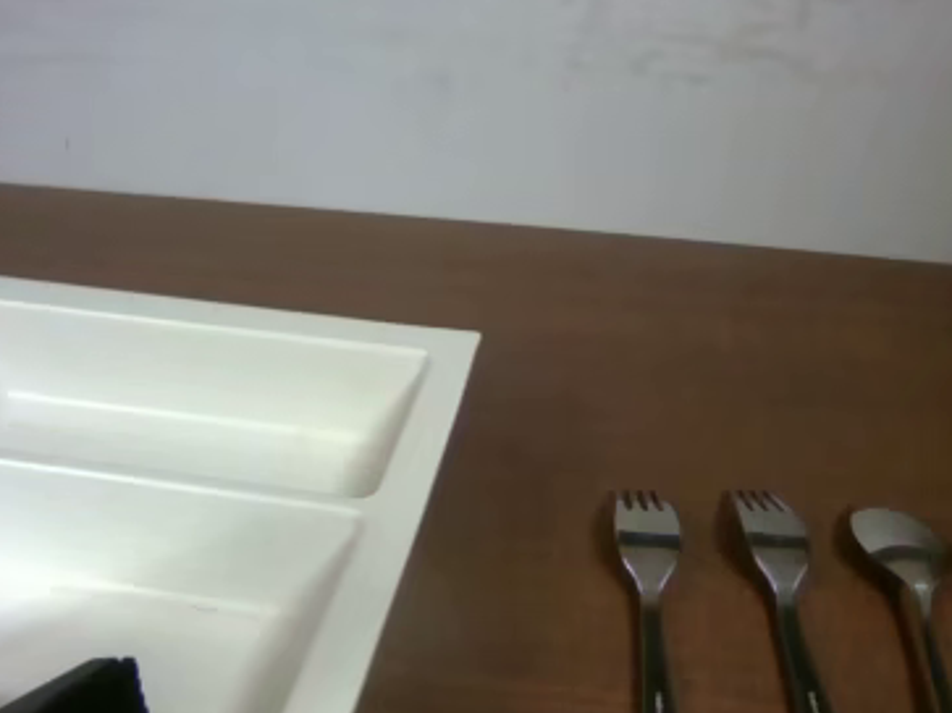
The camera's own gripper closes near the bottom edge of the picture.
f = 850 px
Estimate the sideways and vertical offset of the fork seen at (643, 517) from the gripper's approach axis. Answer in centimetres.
3.9 cm right and 12.3 cm down

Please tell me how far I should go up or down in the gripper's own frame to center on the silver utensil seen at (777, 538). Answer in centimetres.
12.9 cm down

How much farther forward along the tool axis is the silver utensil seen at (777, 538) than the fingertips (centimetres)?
22.3 cm

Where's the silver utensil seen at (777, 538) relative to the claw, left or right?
right

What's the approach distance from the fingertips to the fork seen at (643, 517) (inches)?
9.0 in

